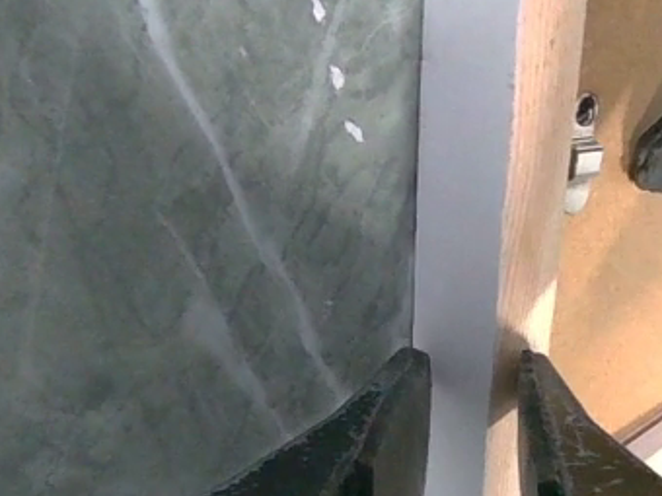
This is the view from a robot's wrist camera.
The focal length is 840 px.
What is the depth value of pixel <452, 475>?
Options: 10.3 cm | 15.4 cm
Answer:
15.4 cm
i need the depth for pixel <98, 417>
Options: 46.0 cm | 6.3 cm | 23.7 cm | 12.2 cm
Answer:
12.2 cm
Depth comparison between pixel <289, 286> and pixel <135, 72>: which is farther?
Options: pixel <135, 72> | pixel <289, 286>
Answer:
pixel <289, 286>
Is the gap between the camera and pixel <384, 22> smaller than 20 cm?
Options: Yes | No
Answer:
Yes
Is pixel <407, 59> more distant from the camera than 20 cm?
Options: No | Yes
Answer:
No
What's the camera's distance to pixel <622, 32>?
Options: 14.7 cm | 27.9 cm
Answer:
14.7 cm
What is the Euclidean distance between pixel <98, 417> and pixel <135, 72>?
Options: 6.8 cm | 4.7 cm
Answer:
4.7 cm
